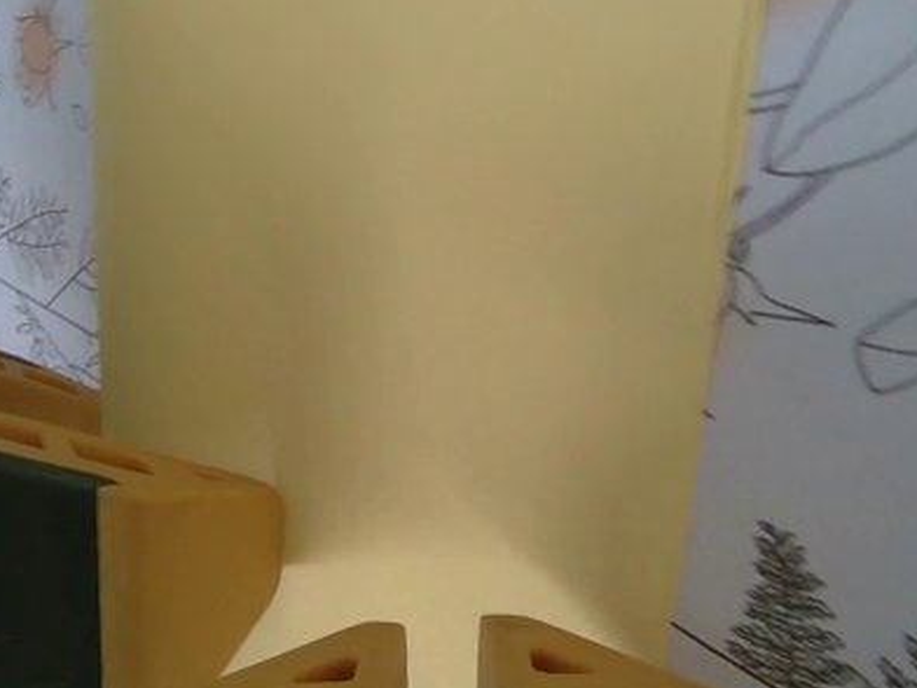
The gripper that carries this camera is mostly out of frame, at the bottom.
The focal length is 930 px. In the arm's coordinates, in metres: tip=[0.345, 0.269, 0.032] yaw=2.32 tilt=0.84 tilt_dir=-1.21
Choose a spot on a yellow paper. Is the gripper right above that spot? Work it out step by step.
Yellow paper: pixel (426, 15)
Spot straight below the gripper: (546, 611)
Gap right in the image ≈ -0.017 m
Gap up in the image ≈ 0.067 m
Image right, in the arm's axes = (cos(yaw), sin(yaw)) = (cos(2.32), sin(2.32)) = (-0.681, 0.732)
Image up, in the arm's axes = (-sin(yaw), cos(yaw)) = (-0.732, -0.681)
Move = gap right × image right + gap up × image up = -0.017 × (-0.681, 0.732) + 0.067 × (-0.732, -0.681) = (-0.037, -0.058) m
New position = tip + move = (0.345, 0.269) + (-0.037, -0.058) = (0.308, 0.211) m
Length of the move = √((-0.037)² + (-0.058)²) = 0.069 m
Lined up (within 0.02 m)? 0.069 ≥ 0.02, so no
